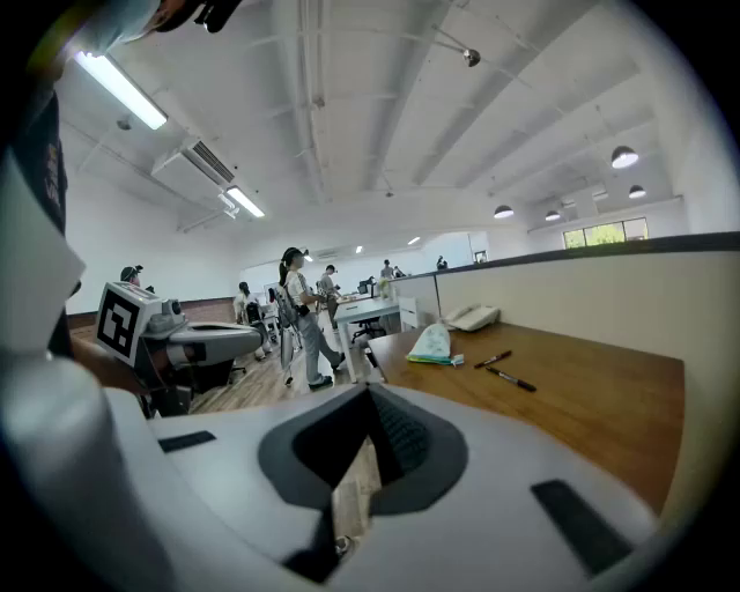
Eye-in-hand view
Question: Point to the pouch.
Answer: 433,343

